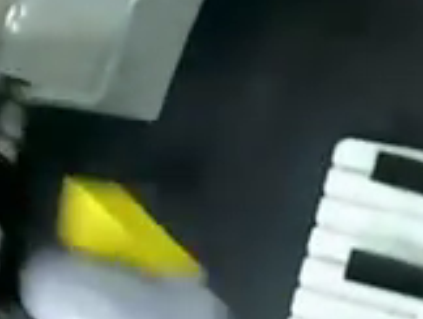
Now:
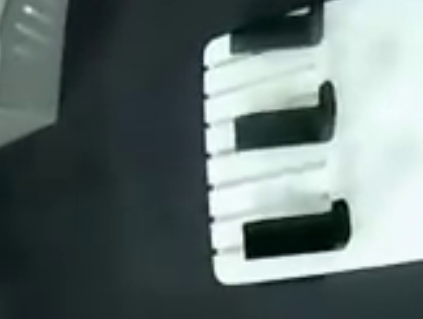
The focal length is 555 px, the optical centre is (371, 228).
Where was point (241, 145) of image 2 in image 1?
[349, 274]
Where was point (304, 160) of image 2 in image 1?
[398, 306]
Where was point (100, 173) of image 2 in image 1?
[187, 204]
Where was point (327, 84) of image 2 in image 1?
out of view
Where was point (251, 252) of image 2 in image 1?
out of view
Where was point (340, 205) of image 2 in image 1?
out of view
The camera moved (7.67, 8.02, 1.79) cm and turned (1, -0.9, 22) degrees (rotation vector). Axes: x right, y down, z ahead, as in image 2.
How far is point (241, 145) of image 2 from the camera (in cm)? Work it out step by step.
In image 1: (349, 274)
Lens distortion: small
Corrected for the turn = (349, 274) rotated by (-1, 0.9, -22) degrees = (378, 287)
Shift in y = 287 - 145 = 142 px
Pixels from centre = 287 - 228 = 59 px
Depth = (focal length * move down - pixels from centre * move ahead) / shift = (555 * 8.02 - 59 * 1.79) / 142 = (4451.1 - 105.61) / 142 = 4345.49 / 142 = 30.6 cm
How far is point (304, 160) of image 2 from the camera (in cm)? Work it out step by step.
In image 1: (398, 306)
Lens distortion: small
Corrected for the turn = (398, 306) rotated by (-1, 0.9, -22) degrees = (436, 298)
Shift in y = 298 - 160 = 138 px
Pixels from centre = 298 - 228 = 70 px
Depth = (focal length * move down - pixels from centre * move ahead) / shift = (555 * 8.02 - 70 * 1.79) / 138 = (4451.1 - 125.3) / 138 = 4325.8 / 138 = 31.3 cm
